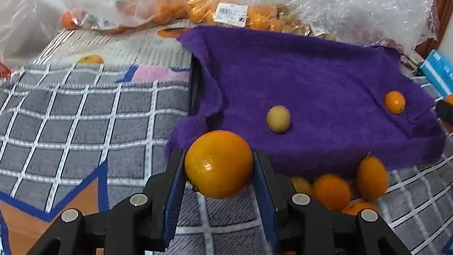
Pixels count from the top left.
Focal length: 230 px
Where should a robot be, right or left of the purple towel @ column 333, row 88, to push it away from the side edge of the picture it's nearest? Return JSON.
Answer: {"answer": "right"}
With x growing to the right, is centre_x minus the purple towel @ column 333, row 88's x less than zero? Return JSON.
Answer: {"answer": "yes"}
